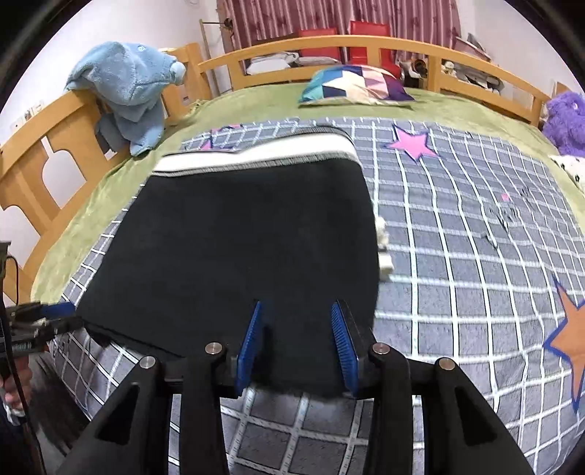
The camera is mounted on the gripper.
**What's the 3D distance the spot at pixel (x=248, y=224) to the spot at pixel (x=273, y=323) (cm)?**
~10cm

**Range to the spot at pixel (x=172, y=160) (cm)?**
~29cm

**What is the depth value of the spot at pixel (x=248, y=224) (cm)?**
~21cm

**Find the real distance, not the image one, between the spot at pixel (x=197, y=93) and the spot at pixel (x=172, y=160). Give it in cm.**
~98cm

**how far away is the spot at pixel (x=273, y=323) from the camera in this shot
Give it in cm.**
~15cm

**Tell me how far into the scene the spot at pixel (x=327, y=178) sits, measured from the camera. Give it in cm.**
~21cm

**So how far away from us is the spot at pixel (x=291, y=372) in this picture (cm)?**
~13cm

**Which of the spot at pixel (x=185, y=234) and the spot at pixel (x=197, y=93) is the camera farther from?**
The spot at pixel (x=197, y=93)

